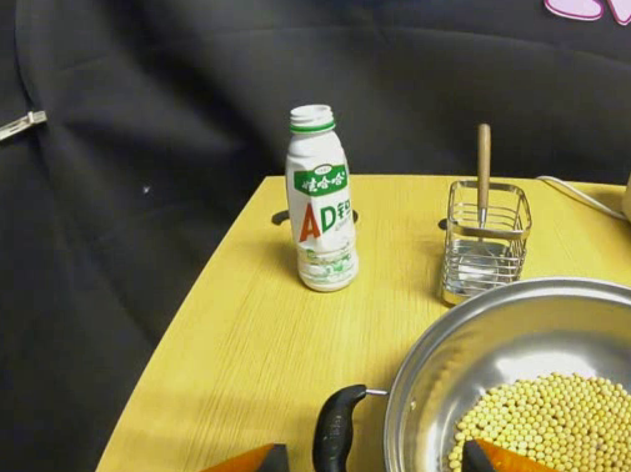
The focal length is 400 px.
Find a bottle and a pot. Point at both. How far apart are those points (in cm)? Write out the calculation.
Bottle: pixel (321, 200), depth ≈ 33.4 cm
Pot: pixel (574, 360), depth ≈ 29.1 cm
Gap in the image plane ≈ 25.8 cm
Depth gap = 33.4 − 29.1 = 4.3 cm
Distance = √(gap in the image plane² + depth gap²) = √(25.8² + 4.3²) = 26.2 cm
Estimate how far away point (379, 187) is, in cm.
59.6
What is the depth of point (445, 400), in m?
0.261
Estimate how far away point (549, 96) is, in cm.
59.2
